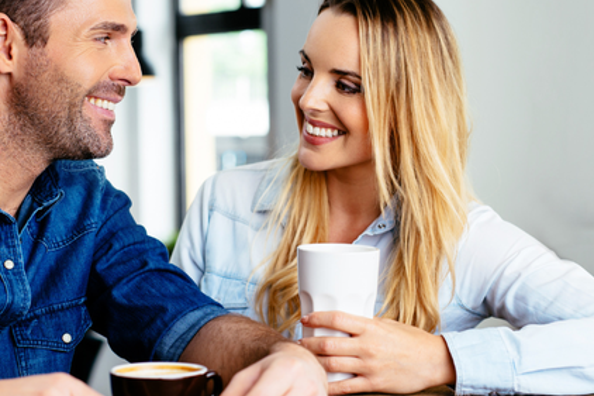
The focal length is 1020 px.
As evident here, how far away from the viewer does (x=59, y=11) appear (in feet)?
5.02

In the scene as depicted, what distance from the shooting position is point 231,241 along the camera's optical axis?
1891mm

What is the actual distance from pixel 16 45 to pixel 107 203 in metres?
0.29

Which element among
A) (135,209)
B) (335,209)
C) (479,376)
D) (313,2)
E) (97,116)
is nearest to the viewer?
(479,376)

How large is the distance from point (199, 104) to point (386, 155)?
4.10 meters

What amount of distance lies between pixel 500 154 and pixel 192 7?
246 cm

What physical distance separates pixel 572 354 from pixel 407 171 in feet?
1.74

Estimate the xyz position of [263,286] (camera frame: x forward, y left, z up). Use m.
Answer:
(1.78, 0.06, -0.15)

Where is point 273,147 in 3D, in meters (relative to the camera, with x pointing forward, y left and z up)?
(3.99, 0.09, 0.20)

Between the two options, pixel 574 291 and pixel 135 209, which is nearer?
pixel 574 291

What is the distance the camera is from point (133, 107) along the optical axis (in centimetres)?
572

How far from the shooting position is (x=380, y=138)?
1787 mm

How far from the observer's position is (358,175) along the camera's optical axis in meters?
1.91

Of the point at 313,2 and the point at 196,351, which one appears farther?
the point at 313,2

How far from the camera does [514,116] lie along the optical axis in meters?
3.92

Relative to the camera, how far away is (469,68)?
12.3 ft

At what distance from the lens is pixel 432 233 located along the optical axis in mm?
1705

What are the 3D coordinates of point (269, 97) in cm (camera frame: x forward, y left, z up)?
(392, 11, 39)

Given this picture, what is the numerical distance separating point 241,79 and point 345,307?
436cm

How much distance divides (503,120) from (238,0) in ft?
6.74

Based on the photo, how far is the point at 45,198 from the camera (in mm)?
1527

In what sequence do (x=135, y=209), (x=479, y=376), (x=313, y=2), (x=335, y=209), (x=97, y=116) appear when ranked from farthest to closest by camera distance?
(x=135, y=209) → (x=313, y=2) → (x=335, y=209) → (x=97, y=116) → (x=479, y=376)

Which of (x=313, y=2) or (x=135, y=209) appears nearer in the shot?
(x=313, y=2)
